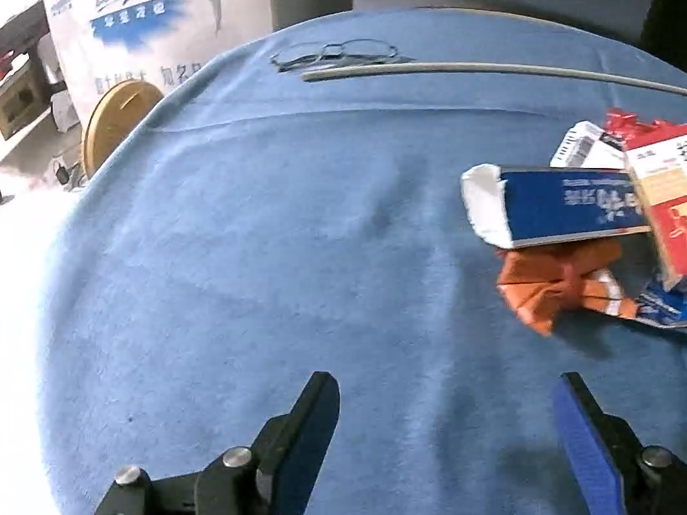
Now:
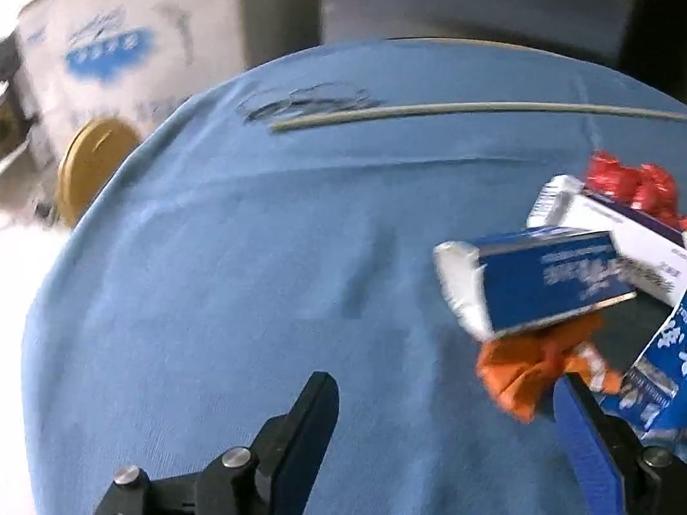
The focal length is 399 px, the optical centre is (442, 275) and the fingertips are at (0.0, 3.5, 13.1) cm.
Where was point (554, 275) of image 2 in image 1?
[574, 197]
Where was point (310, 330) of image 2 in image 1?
[334, 248]
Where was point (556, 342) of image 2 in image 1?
[575, 265]
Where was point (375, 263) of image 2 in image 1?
[400, 190]
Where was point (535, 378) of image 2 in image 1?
[554, 296]
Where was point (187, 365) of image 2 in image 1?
[210, 279]
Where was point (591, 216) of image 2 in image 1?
[610, 159]
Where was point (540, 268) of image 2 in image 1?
[561, 190]
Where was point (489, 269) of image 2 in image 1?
[510, 184]
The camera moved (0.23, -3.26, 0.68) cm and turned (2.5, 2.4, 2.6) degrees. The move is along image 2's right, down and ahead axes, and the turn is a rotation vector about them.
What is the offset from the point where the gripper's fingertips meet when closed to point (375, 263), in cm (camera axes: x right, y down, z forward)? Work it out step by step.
Same point in image 1: (400, 190)
Lens distortion: small
Without the rotation = (400, 190) rotated by (-2.5, -2.4, -2.6) degrees = (380, 210)
Shift in y = 210 - 263 = -53 px
Pixels from centre = 210 - 275 = -65 px
Depth = (focal length * move down - pixels from centre * move ahead) / shift = (399 * (-3.26) - (-65) * 0.68) / (-53) = (-1300.74 - (-44.2)) / (-53) = -1256.54 / (-53) = 23.7 cm
Right of the camera = (x - centre x) * depth / focal length = (375 - 442) * 23.7 / 399 = -4.0 cm
Down from the camera = (y - centre y) * depth / focal length = (263 - 275) * 23.7 / 399 = -0.7 cm
Offset = (right, down, depth) - fingertips = (-4.0, -0.7, 23.7) - (0.0, 3.5, 13.1) = (-4.0, -4.2, 10.6) cm
If I closed now, would that point be between the fingertips? no
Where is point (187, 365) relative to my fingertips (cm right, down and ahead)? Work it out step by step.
Same point in image 1: (210, 279)
Lens distortion: too large to triangulate
Depth ≈ 17.6 cm
Right of the camera ≈ -13.5 cm
Down from the camera ≈ 4.8 cm
Offset = (right, down, depth) - fingertips = (-13.5, 4.8, 17.6) - (0.0, 3.5, 13.1) = (-13.5, 1.3, 4.5) cm
If I closed now, would that point be between the fingertips? no
